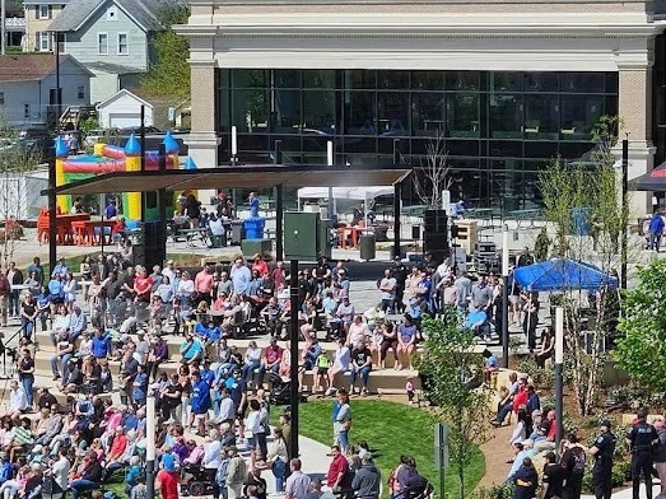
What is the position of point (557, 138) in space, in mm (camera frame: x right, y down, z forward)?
(7385, -3671, 72457)

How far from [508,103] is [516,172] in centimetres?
232

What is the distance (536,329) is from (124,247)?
65.6 ft

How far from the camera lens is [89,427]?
37.9m

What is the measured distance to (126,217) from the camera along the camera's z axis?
65369 mm

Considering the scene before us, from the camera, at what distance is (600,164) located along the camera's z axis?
58.1 m

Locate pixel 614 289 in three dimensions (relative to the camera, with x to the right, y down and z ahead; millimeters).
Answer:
(5460, 788, 42587)

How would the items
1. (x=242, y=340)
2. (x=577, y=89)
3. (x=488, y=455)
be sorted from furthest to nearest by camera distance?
(x=577, y=89)
(x=242, y=340)
(x=488, y=455)

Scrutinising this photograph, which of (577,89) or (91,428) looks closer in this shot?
(91,428)

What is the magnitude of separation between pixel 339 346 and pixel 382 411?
2467 mm

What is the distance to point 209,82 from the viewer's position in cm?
7848

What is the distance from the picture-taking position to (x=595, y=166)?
207ft

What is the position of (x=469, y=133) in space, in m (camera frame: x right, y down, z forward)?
(4.61, -3.95, 74.21)

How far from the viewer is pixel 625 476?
35340 millimetres

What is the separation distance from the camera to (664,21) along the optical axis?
233ft

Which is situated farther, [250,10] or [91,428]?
[250,10]

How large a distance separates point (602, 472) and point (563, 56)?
40504 millimetres

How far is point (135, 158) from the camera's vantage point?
62.9 metres

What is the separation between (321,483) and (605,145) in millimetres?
37753

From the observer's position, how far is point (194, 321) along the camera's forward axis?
46692 mm

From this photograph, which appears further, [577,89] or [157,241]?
[577,89]

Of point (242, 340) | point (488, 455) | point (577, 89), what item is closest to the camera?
point (488, 455)

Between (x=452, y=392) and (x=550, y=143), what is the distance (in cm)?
3975
